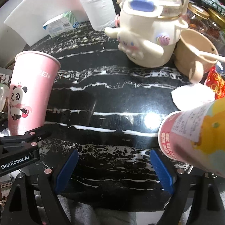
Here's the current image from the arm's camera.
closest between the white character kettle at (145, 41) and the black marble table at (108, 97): the white character kettle
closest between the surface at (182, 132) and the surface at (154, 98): the surface at (182, 132)
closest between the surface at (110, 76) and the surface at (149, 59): the surface at (149, 59)
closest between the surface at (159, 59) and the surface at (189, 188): the surface at (189, 188)
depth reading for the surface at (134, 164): 16.6 cm
